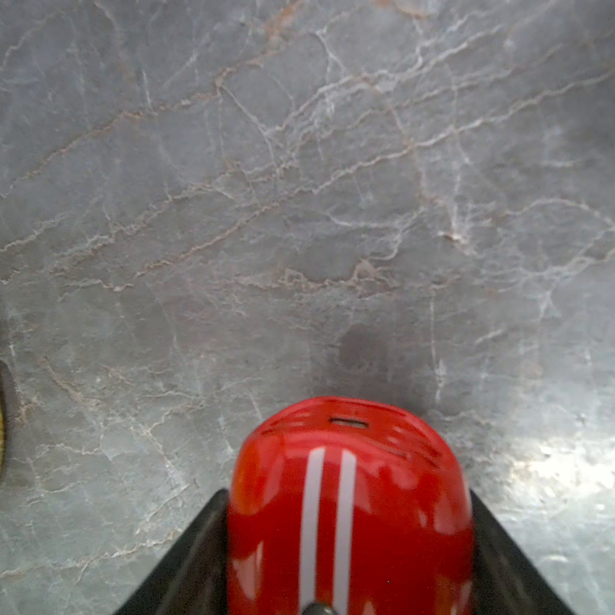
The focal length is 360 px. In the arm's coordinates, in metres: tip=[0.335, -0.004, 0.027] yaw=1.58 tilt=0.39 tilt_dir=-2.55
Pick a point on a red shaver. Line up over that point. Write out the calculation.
Red shaver: at (349, 463)
Going straight down, the gripper lands at: (345, 502)
Gap right in the picture ≈ 0.006 m
Gap up in the picture ≈ 0.025 m
Picture right, in the arm's axes = (cos(yaw), sin(yaw)) = (cos(1.58), sin(1.58)) = (-0.009, 1.000)
Picture up, in the arm's axes = (-sin(yaw), cos(yaw)) = (-1.000, -0.009)
Move = gap right × picture right + gap up × picture up = 0.006 × (-0.009, 1.000) + 0.025 × (-1.000, -0.009) = (-0.025, 0.006) m
Goal = tip + move = (0.335, -0.004) + (-0.025, 0.006) = (0.310, 0.002) m
Length of the move = √((-0.025)² + 0.006²) = 0.026 m
Lined up before moving (within 0.02 m)? 0.026 ≥ 0.02, so no
